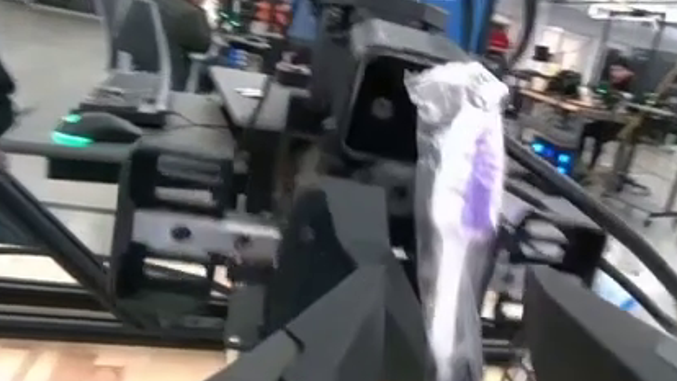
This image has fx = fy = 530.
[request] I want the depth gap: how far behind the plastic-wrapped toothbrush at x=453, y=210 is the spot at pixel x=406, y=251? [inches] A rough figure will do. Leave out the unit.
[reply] 3
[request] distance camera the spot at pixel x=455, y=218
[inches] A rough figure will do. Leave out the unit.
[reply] 5
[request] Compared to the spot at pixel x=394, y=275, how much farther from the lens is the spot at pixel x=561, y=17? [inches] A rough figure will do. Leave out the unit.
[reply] 183
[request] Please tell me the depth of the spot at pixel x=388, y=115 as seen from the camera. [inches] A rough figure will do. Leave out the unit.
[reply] 8
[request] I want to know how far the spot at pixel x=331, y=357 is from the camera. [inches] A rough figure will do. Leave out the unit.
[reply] 3
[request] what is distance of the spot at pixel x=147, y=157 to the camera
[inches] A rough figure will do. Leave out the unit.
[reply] 7
